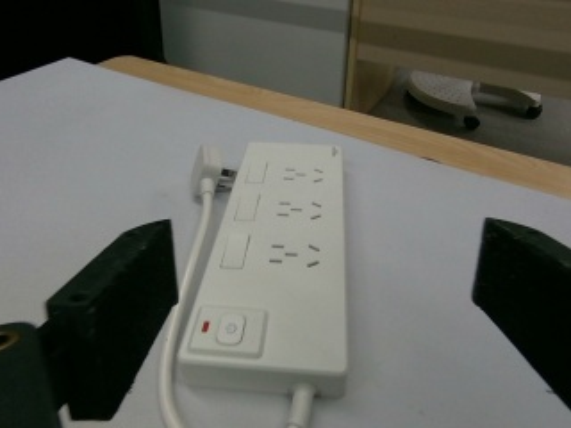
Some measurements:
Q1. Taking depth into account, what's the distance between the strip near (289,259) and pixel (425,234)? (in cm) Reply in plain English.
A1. ~11.7 centimeters

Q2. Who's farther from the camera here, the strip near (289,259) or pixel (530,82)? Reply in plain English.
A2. Pixel (530,82) lies farther out.

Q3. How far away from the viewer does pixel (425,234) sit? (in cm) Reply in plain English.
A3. 29.4 centimeters, roughly.

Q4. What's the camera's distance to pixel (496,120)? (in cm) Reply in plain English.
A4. 174.1 centimeters from the camera.

